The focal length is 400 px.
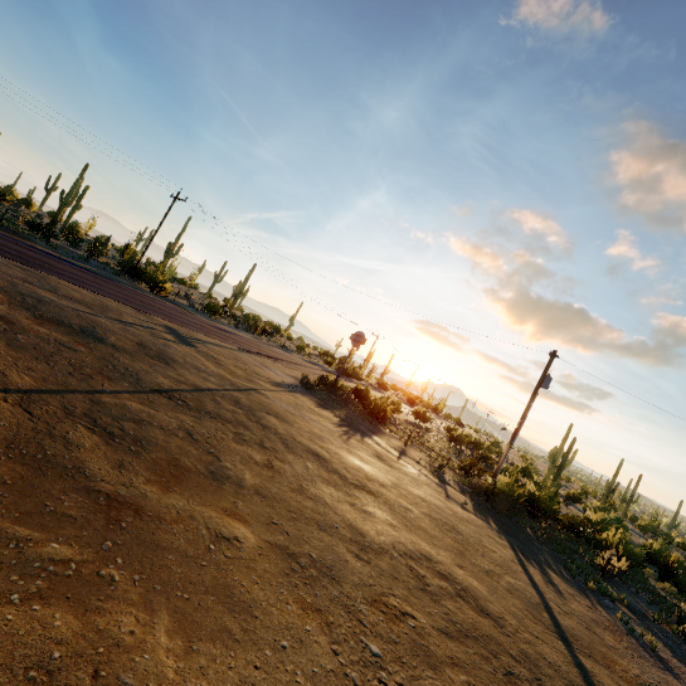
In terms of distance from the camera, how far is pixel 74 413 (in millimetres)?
7080

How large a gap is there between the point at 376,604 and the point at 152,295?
29352mm

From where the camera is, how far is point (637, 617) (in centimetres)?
1400

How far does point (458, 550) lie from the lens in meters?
10.8

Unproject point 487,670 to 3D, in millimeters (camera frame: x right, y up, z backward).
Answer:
(2130, -4820, -6249)

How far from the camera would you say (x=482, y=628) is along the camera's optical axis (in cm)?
737

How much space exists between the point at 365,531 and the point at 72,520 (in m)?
5.66

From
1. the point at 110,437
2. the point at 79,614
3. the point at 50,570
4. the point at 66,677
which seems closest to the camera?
the point at 66,677

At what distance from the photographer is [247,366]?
20579 mm

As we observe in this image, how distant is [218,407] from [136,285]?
2351 centimetres

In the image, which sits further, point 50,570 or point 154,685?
point 50,570

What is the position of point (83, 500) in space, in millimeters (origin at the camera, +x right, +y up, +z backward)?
(-3280, -1978, -5122)

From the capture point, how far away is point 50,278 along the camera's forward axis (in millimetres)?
15800

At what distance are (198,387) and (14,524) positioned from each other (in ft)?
26.9

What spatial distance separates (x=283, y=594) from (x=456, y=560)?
597cm

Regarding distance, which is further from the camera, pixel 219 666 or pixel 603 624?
pixel 603 624

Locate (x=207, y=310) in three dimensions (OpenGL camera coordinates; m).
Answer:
(-12.93, 3.16, -37.84)

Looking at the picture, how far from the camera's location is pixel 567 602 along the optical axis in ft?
37.7

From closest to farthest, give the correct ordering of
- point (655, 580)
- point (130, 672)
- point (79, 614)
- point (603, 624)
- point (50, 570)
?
1. point (130, 672)
2. point (79, 614)
3. point (50, 570)
4. point (603, 624)
5. point (655, 580)

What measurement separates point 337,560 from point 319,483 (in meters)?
3.16

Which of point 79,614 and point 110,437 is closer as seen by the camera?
point 79,614

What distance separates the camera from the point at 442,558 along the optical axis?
31.3 ft

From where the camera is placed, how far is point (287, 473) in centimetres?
957
